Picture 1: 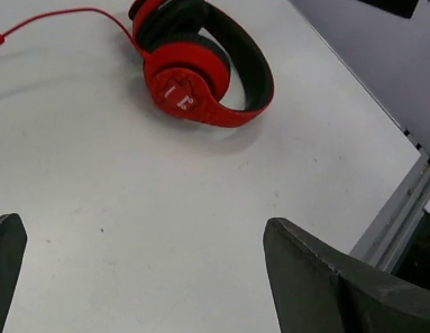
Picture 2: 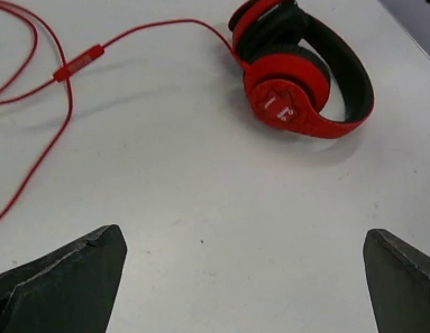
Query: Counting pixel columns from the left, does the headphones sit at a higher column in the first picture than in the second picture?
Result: no
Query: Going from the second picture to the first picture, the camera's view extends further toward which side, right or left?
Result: right
